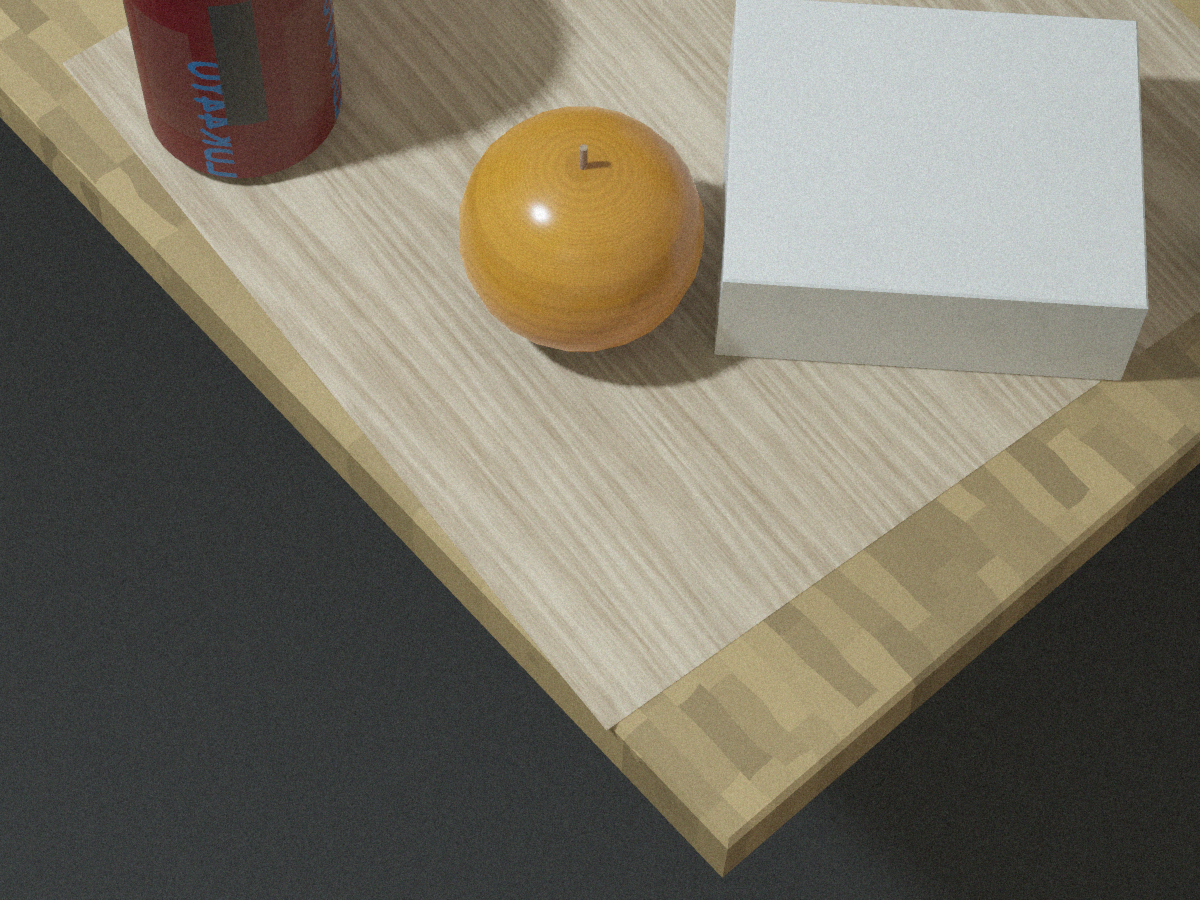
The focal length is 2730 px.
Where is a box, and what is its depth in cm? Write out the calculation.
Position in the image: (932, 189)
Endpoints: (723, 175), (1144, 201)
Size in the image = √((1144 - 723)² + (201 - 175)²) = 422 px
Actual size ≈ 13.3 cm
Depth = focal length × actual size / size in the image = 2730 × 13.3 / 422 = 86.0 cm
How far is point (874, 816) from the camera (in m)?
1.513
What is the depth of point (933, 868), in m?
1.499
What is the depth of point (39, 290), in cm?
165.8
